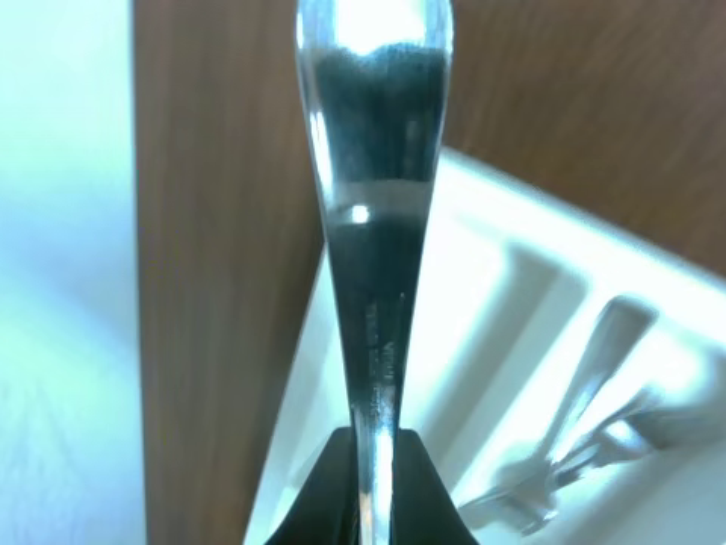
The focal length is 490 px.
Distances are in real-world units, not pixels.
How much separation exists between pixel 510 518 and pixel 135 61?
40.0 centimetres

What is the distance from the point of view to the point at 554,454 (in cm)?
28.7

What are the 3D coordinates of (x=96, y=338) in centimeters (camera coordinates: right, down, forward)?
(-23.6, 5.8, 43.6)

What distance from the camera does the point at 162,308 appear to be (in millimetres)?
438

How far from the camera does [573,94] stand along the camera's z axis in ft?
0.691

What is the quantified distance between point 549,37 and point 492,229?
9.1 centimetres

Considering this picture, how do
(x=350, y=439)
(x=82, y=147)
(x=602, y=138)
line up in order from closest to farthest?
(x=350, y=439)
(x=602, y=138)
(x=82, y=147)

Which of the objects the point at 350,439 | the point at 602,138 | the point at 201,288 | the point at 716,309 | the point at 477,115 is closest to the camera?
the point at 350,439

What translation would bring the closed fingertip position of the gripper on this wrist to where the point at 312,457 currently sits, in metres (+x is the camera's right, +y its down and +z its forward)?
(-0.038, 0.100, 0.262)

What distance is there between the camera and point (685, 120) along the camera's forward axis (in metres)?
0.194

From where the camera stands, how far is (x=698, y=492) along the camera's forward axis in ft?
0.789

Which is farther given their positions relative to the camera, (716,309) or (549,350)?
(549,350)

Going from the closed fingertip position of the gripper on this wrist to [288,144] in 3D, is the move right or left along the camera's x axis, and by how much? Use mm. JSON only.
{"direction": "left", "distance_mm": 47}

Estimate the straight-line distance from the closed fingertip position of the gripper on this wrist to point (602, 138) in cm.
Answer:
18.2

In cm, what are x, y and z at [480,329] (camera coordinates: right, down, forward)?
(6.7, 3.2, 27.7)

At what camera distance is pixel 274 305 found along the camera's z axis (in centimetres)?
36.2

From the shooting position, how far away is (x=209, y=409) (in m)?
0.468

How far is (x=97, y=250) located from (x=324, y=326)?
0.228 m

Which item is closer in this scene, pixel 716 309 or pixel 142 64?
pixel 716 309

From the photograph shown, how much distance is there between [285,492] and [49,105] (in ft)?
1.025

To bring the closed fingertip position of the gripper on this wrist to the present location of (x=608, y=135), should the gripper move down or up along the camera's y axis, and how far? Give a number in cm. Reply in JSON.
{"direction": "up", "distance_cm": 9.4}

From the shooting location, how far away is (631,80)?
19.8 cm

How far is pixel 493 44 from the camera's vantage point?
0.719 feet

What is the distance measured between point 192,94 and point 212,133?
0.090ft

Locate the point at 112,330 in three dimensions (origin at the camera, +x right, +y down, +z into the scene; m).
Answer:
(-0.228, 0.053, 0.449)

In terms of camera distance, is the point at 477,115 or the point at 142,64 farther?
the point at 142,64

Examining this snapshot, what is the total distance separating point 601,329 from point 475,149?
110mm
